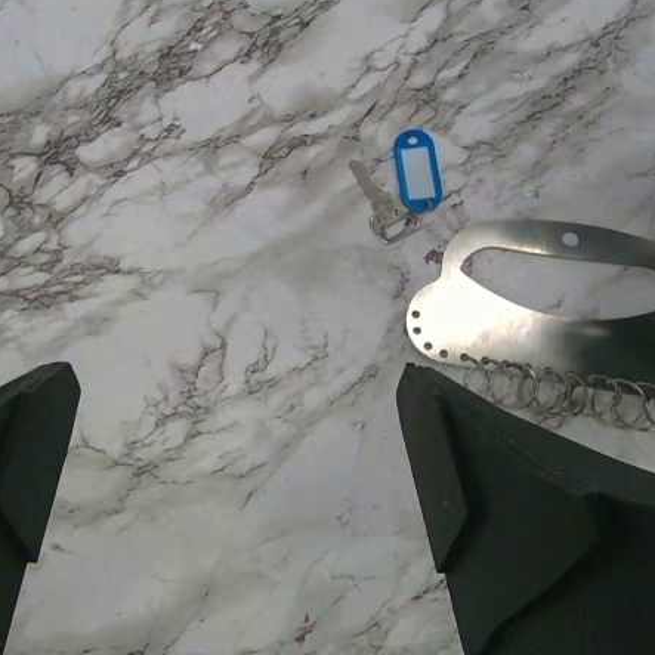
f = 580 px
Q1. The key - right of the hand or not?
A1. yep

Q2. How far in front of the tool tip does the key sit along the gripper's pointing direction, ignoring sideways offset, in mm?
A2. 159 mm

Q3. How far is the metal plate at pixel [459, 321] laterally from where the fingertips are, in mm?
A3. 108 mm to the right

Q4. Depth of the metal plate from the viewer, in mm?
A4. 297 mm

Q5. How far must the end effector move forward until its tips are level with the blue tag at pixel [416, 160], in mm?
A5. 184 mm

